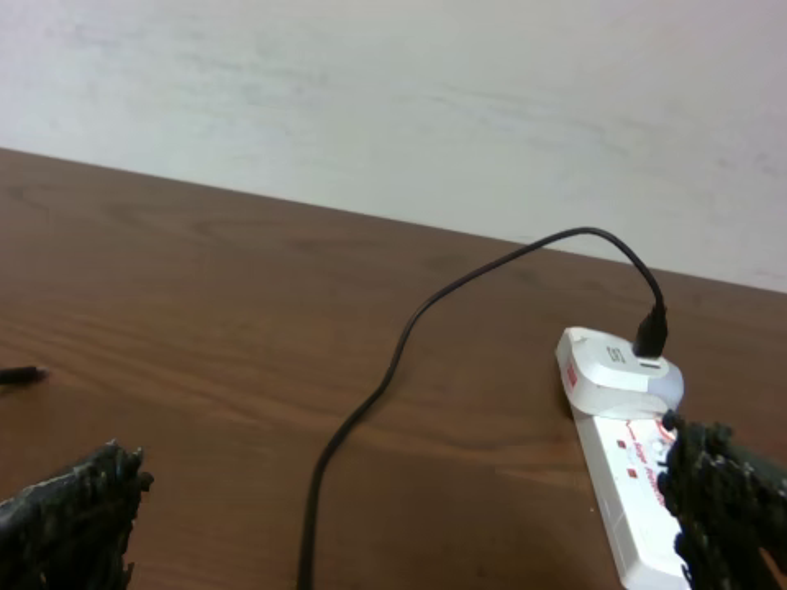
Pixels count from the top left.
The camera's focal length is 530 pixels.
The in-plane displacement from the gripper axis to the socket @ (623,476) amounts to 13 cm to the right and 14 cm down.
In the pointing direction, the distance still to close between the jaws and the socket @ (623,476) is 15 cm.
